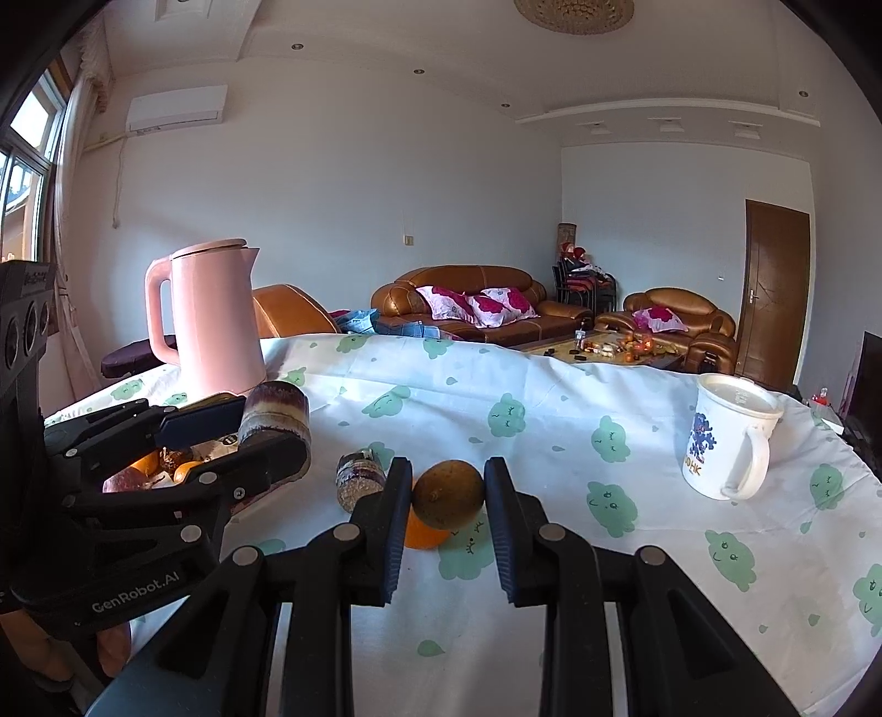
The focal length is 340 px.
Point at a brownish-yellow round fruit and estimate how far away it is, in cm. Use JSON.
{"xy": [448, 494], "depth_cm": 11.0}
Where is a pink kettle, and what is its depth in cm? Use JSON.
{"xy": [219, 354], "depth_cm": 38.5}
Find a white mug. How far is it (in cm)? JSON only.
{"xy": [711, 471], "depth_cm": 22.3}
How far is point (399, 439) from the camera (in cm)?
34.2
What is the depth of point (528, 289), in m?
3.53
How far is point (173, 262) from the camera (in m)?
0.34
